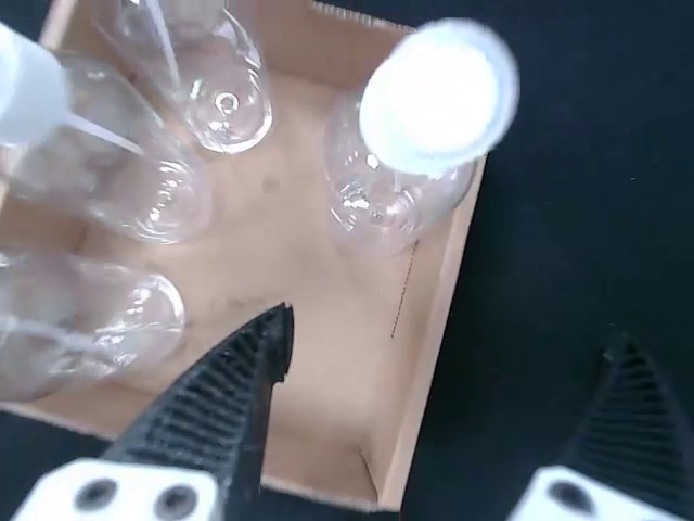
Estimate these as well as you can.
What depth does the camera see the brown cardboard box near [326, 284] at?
21 cm
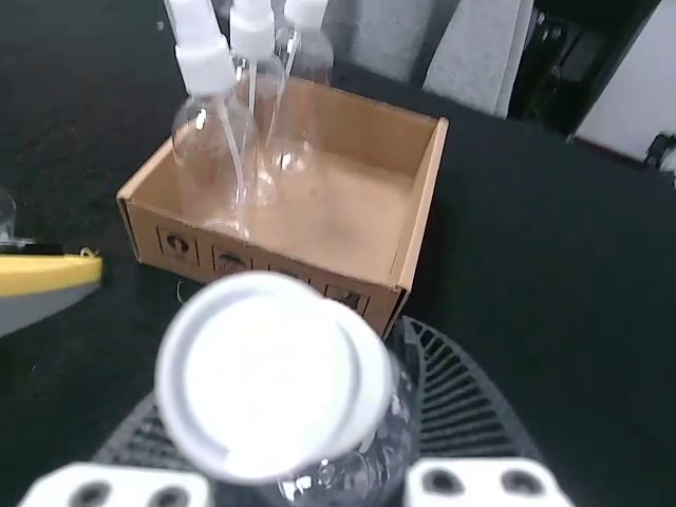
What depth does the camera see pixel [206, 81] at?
21 cm
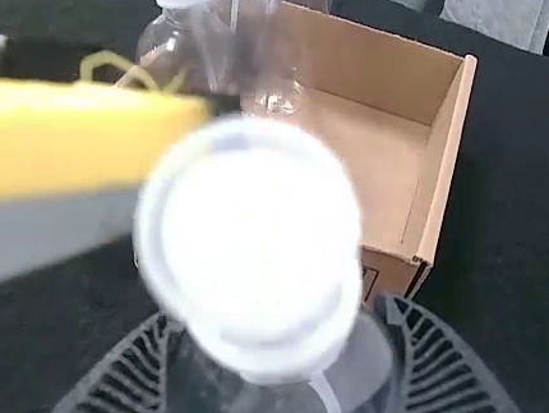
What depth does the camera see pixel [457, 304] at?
27 cm
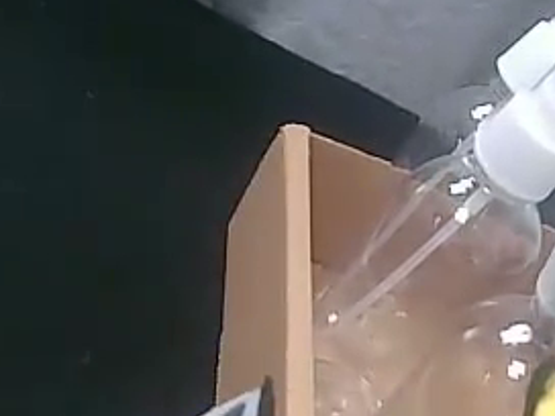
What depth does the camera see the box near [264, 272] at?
25 cm
